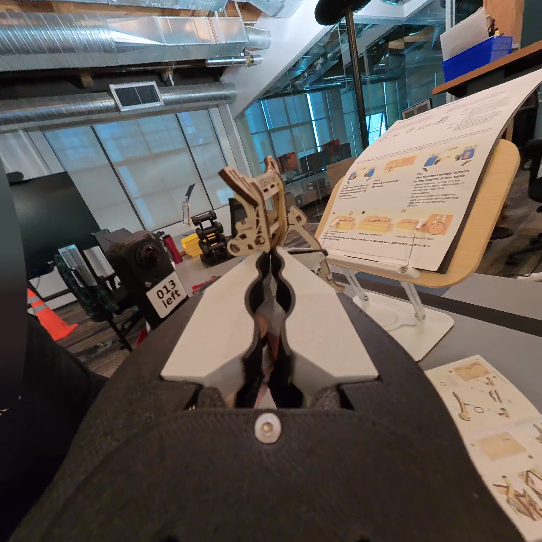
<question>Would you say the grey table at pixel (483, 331) lies more than 870 millimetres from where the camera is?</question>
<answer>No.</answer>
<question>Can you tell if the wooden book stand at pixel (484, 226) is more than 100 millimetres away from the camera?</question>
<answer>Yes.</answer>
<question>Is the point at (119, 76) at less than 9000 millimetres from the camera?</question>
<answer>Yes.</answer>
